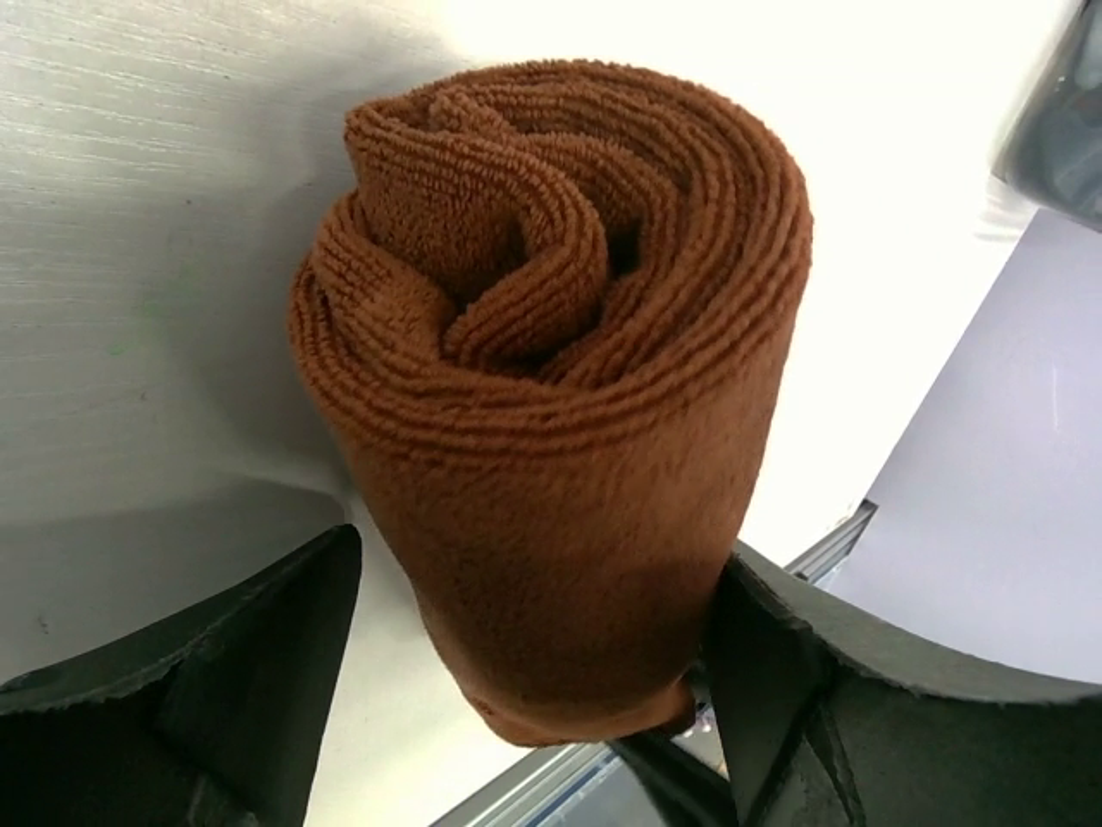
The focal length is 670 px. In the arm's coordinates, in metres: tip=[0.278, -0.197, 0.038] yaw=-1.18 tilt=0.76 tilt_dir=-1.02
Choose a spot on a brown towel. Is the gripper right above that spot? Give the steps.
Brown towel: at (548, 293)
Spot straight below the gripper: (443, 459)
Offset right in the picture ≈ -0.014 m (as if seen from straight overhead; perspective puts the point's pixel right of the landing spot)
Offset up in the picture ≈ 0.076 m
Picture right, in the arm's axes = (cos(yaw), sin(yaw)) = (cos(-1.18), sin(-1.18)) = (0.381, -0.925)
Picture up, in the arm's axes = (-sin(yaw), cos(yaw)) = (0.925, 0.381)
Move = offset right × picture right + offset up × picture up = -0.014 × (0.381, -0.925) + 0.076 × (0.925, 0.381) = (0.065, 0.042) m
Goal = tip + move = (0.278, -0.197) + (0.065, 0.042) = (0.343, -0.155) m
Length of the move = √(0.065² + 0.042²) = 0.077 m
Lined up (within 0.02 m)? 0.077 ≥ 0.02, so no
